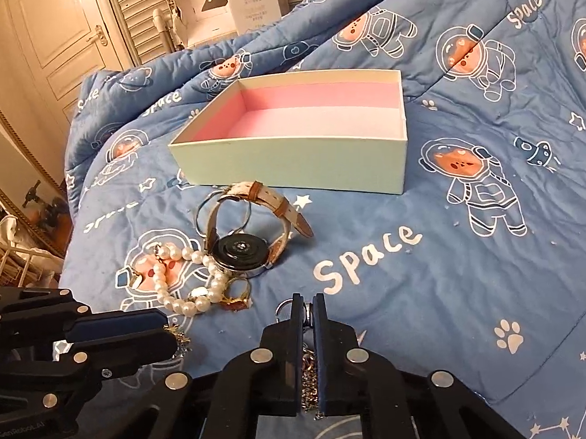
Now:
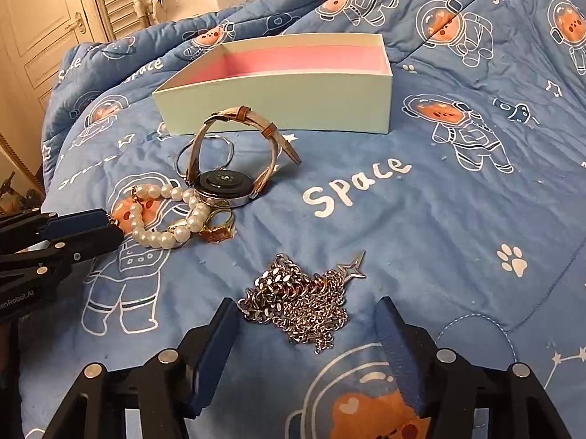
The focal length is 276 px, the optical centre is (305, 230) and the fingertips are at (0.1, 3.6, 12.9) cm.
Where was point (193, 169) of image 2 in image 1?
[211, 237]
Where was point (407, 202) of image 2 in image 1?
[413, 279]
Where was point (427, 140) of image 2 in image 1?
[441, 202]
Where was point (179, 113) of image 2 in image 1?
[196, 166]
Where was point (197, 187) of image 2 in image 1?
[215, 256]
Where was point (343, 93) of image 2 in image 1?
[356, 159]
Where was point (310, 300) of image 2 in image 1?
[314, 375]
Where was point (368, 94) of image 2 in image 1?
[381, 158]
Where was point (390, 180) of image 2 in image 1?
[399, 254]
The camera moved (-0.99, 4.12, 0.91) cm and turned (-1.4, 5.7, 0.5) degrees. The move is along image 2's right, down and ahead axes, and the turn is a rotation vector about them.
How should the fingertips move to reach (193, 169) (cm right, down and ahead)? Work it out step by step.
In image 1: (211, 237)
Lens distortion: too large to triangulate
Estimated depth ≈ 16.4 cm
Right of the camera ≈ -7.2 cm
Down from the camera ≈ -3.9 cm
From the fingertips = (right, down, depth) - fingertips = (-7.2, -3.9, 16.4) - (0.1, 3.6, 12.9) = (-7.3, -7.5, 3.5) cm
If I closed now, would that point be between the fingertips? no
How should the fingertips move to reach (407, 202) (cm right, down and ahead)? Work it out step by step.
In image 1: (413, 279)
Lens distortion: small
With the camera's turn undone = (413, 279) rotated by (1.4, -5.7, -0.5) degrees = (382, 270)
Disparity in y = 270 - 202 = 68 px
Pixels from centre = 270 - 230 = 40 px
Depth = (focal length * move down - pixels from centre * move ahead) / disparity = (276 * 4.12 - 40 * 0.91) / 68 = (1137.12 - 36.4) / 68 = 1100.72 / 68 = 16.2 cm
Right of the camera ≈ 6.3 cm
Down from the camera ≈ -1.7 cm
From the fingertips = (right, down, depth) - fingertips = (6.3, -1.7, 16.2) - (0.1, 3.6, 12.9) = (6.2, -5.3, 3.3) cm
If I closed now, would that point be between the fingertips? no
